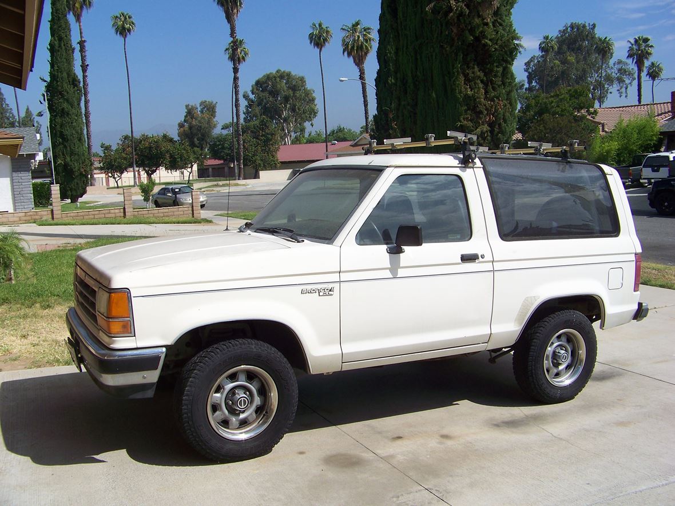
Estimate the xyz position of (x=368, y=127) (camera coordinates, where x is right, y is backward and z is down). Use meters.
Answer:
(2.92, -60.97, -11.73)

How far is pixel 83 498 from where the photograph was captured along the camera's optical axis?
3.75m

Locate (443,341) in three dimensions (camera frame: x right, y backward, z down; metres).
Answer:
(0.77, -4.75, 0.64)

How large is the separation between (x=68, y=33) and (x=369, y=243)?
129ft

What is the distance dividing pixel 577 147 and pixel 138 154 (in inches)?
2624

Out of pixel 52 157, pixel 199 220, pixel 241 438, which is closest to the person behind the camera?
pixel 241 438

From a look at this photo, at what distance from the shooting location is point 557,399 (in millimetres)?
5285

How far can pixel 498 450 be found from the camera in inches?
175

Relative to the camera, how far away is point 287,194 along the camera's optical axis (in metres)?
5.48

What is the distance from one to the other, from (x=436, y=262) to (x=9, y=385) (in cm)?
381

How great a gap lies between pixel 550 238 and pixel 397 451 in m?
2.12

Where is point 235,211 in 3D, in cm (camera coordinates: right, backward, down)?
(-459, -2945, -186)

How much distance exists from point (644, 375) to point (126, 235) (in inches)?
568

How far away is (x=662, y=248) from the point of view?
14359 millimetres

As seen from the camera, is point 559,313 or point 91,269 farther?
point 559,313

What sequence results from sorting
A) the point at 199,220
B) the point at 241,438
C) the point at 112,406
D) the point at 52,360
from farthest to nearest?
the point at 199,220, the point at 52,360, the point at 112,406, the point at 241,438

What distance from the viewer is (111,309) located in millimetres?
3805

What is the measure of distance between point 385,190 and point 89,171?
41.6 meters

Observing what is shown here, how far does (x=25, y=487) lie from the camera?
3.88 metres

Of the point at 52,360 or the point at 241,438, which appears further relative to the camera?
the point at 52,360

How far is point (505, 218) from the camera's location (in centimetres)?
508

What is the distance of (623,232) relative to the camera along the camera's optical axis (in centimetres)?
557
